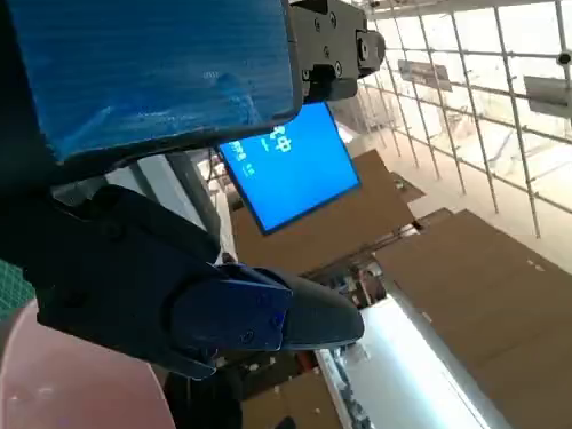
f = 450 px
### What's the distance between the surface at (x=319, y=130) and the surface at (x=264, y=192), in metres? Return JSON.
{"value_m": 0.251}

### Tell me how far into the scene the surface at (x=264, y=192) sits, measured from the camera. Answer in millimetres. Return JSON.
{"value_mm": 1348}

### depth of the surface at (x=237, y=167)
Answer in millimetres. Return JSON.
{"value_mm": 1317}

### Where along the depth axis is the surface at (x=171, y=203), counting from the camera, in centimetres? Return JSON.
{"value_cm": 111.0}

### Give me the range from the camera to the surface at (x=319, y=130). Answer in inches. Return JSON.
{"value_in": 53.5}

